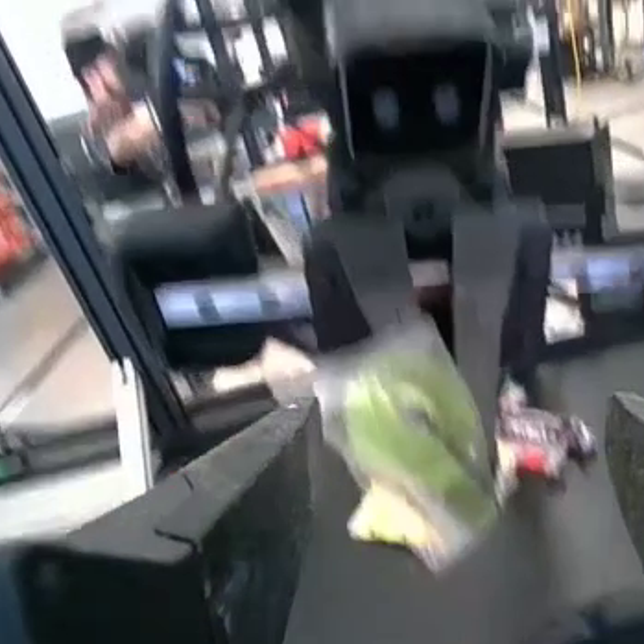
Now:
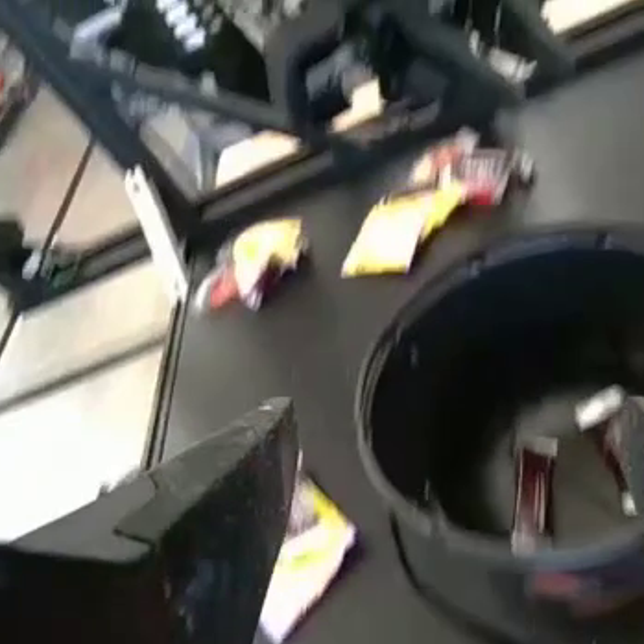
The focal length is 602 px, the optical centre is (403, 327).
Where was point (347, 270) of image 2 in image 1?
[356, 529]
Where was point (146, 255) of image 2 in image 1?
[114, 456]
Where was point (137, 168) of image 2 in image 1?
[127, 361]
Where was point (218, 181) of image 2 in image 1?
[217, 388]
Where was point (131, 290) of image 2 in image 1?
[82, 499]
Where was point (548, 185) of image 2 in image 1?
hidden
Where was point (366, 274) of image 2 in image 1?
[379, 539]
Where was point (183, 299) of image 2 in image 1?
hidden
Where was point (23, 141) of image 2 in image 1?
[27, 293]
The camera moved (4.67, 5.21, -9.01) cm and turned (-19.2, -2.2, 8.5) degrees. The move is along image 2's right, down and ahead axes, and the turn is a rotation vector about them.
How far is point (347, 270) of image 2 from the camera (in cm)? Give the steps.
Match in image 1: (356, 529)
Lens distortion: small
With the camera's turn undone = (356, 529) rotated by (19.2, 2.2, -8.5) degrees = (395, 323)
Disparity in y = 323 − 270 = 53 px
Pixels from centre = 323 − 327 = -4 px
Depth = (focal length × move down − pixels from centre × move ahead) / disparity = (602 × 5.21 − (-4) × (-9.01)) / 53 = (3136.42 − 36.04) / 53 = 3100.38 / 53 = 58.5 cm
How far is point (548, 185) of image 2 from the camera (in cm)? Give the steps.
Match in image 1: hidden, so can't triangulate
Depth ≈ 54.5 cm
